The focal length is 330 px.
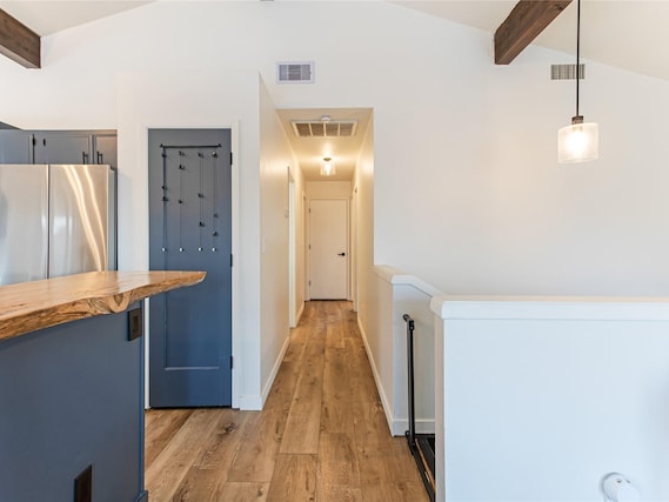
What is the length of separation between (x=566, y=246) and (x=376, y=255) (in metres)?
1.64

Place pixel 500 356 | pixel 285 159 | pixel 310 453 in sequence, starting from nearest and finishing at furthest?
pixel 500 356
pixel 310 453
pixel 285 159

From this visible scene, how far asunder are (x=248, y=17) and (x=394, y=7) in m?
1.25

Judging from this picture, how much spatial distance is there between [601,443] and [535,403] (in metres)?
0.26

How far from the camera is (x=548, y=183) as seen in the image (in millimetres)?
2924

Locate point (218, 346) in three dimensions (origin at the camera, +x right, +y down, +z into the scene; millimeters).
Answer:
(-847, 693, 2415)

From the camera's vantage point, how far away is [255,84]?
237cm

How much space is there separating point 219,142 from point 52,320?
1.94 metres

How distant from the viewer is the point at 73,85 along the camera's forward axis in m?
2.92

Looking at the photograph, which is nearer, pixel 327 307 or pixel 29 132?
pixel 29 132

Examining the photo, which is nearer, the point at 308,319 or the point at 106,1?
the point at 106,1

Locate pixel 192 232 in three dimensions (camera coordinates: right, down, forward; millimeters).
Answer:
(-1026, -135, 2392)

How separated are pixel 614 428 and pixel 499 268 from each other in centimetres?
189

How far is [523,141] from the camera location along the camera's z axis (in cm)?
292

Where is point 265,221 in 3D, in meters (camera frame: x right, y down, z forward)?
(-0.54, -0.23, 2.61)

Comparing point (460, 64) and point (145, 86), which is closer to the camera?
point (145, 86)

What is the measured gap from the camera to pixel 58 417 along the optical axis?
3.25 feet

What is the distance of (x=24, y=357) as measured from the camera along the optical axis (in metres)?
0.88

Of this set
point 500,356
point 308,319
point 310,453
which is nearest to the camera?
point 500,356

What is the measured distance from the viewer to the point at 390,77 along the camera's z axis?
2.90 meters

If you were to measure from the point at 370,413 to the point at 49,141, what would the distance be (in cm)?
320

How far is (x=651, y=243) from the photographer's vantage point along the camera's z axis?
2.90 m

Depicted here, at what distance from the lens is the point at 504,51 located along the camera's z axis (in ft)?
8.87
